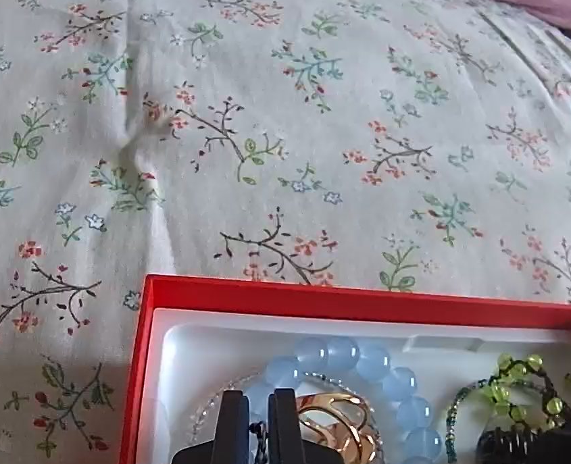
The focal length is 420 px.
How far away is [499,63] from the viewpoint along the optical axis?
0.368m

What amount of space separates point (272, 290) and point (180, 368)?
38 millimetres

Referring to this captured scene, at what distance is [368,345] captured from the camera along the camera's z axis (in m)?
0.165

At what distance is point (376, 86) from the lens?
321mm

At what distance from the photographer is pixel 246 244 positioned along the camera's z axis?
0.767ft

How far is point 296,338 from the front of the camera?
163 mm

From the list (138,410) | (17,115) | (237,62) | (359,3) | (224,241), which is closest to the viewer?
(138,410)

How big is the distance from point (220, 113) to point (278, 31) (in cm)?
8.7

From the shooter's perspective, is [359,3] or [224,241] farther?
[359,3]

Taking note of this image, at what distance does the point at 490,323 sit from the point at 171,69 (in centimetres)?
22.8

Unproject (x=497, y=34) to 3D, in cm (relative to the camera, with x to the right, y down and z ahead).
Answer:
(19.9, -18.7, 40.8)

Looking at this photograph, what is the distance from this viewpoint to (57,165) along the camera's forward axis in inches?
10.00

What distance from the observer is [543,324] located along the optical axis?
178 millimetres

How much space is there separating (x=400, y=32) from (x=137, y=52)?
7.91 inches

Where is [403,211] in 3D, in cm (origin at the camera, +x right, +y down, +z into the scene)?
(6.5, -1.2, 26.7)

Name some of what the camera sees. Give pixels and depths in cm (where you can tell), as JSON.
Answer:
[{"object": "gold ring", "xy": [340, 426]}, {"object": "blue bead bracelet", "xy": [405, 409]}, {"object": "red box", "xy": [371, 299], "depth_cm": 16.4}]

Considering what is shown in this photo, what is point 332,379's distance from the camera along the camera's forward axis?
0.510ft

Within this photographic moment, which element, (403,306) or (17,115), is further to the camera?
(17,115)
